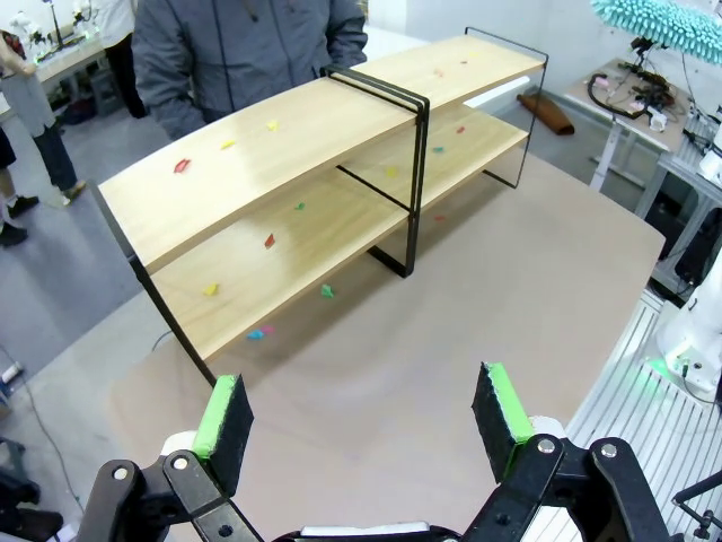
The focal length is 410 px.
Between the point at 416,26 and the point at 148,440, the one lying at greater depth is the point at 416,26.
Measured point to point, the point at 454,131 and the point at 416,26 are 194 cm apart.
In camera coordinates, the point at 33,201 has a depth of 225 cm.
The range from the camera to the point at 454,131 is 83 cm.
